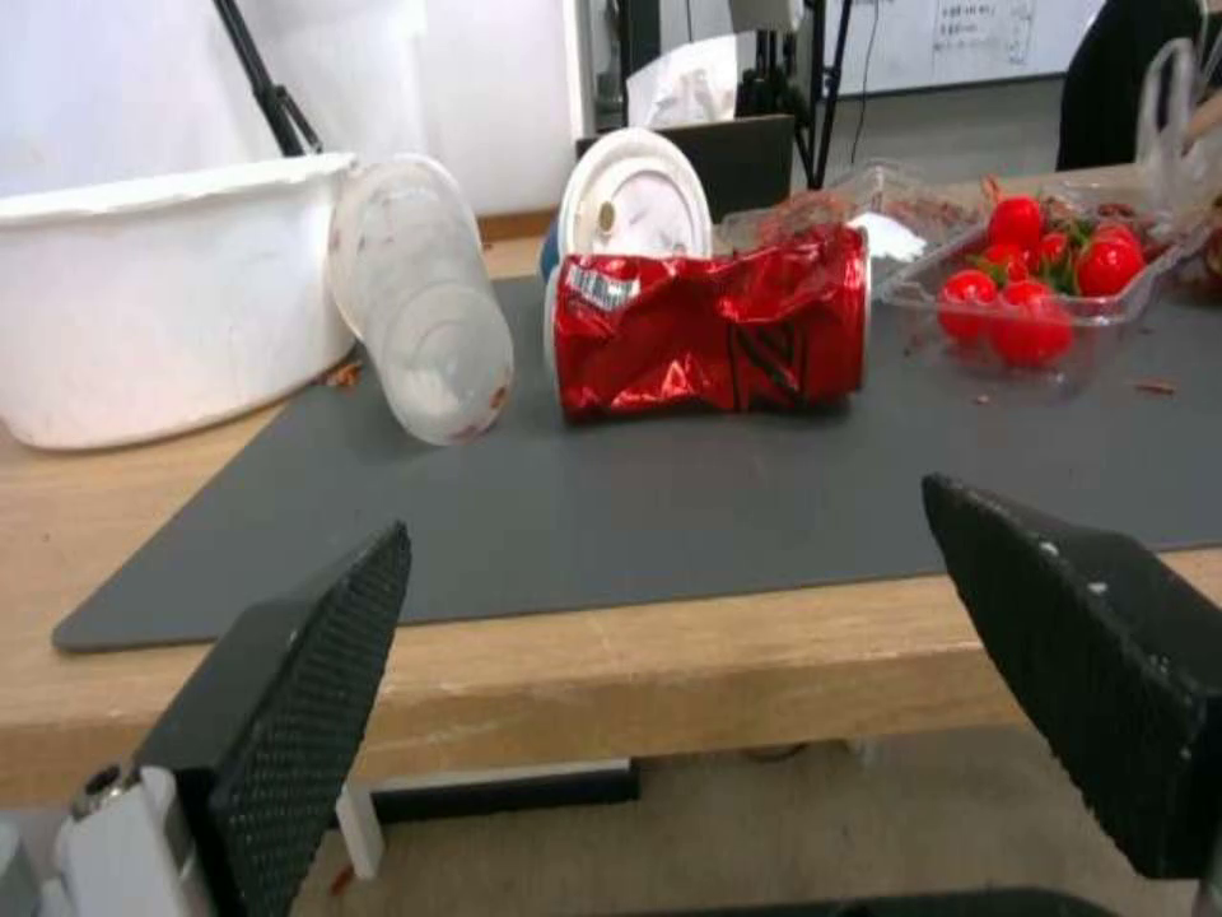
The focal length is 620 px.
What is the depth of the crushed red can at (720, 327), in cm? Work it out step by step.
True size ≈ 13.0 cm
Edges: (546, 349), (869, 310)
Apparent size = √((869 − 546)² + (349 − 310)²) = 325 px
Distance from the camera = focal length × true size ÷ apparent size = 620 × 13.0 ÷ 325 = 24.8 cm
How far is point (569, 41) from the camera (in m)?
0.68
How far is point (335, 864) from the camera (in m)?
1.06
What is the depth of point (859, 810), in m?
1.04
